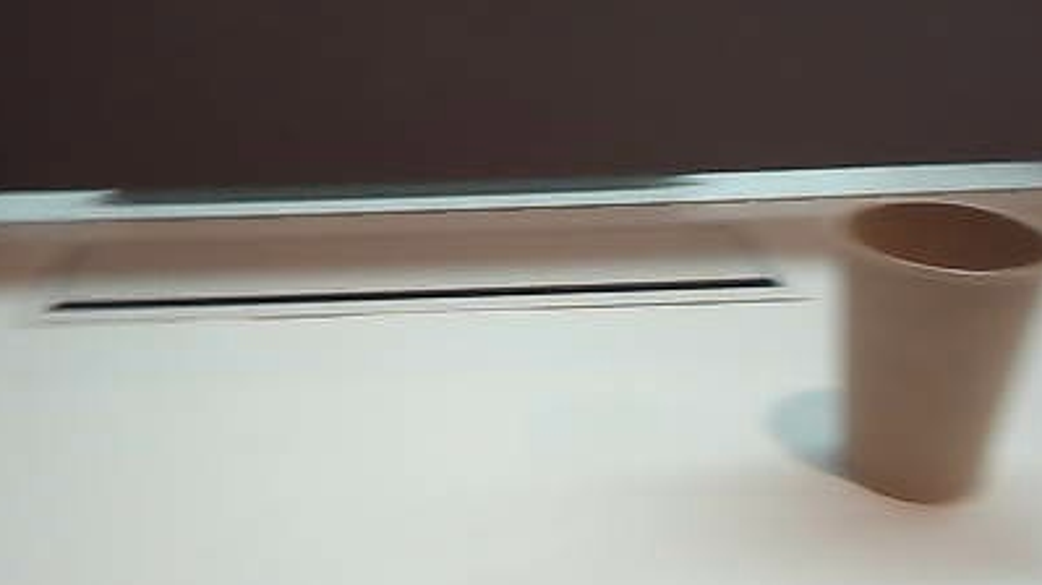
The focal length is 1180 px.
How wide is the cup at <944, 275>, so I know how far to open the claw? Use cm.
Around 5.6 centimetres across.
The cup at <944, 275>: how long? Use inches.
Probably 4.2 inches.
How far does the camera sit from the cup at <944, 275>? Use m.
It's about 0.372 metres away.
